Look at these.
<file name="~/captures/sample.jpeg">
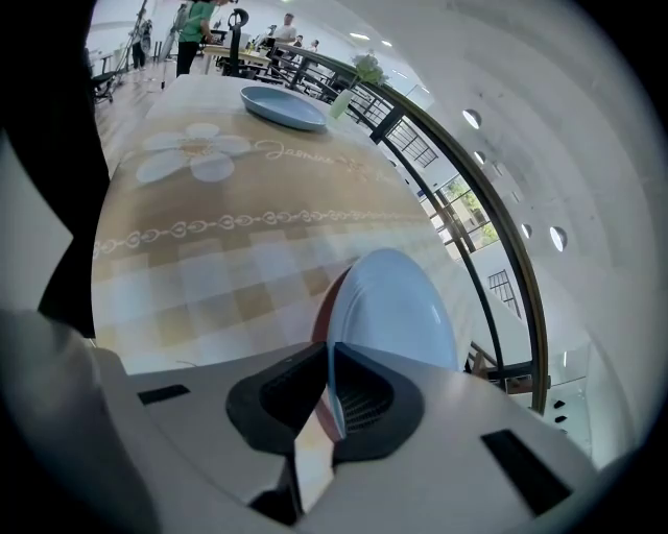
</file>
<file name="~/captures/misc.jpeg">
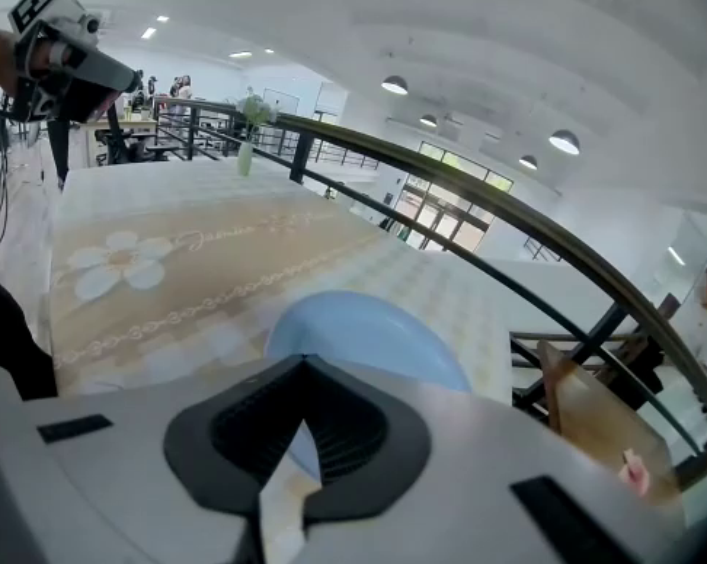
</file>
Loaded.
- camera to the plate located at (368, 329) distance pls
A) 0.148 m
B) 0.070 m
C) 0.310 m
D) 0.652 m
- C
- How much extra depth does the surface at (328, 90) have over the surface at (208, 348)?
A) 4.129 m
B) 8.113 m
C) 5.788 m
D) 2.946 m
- A
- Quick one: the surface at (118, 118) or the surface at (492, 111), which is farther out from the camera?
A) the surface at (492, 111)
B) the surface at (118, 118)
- A
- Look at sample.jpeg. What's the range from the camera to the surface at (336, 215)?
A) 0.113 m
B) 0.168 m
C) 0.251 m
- C
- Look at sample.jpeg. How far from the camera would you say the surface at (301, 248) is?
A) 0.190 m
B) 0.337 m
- A
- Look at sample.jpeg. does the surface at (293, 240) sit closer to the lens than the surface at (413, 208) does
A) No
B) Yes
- B
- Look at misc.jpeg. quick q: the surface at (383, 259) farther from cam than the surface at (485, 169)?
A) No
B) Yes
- A
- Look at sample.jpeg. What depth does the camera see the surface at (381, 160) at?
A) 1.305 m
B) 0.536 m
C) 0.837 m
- B
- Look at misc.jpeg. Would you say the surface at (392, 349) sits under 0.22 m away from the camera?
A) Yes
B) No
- B
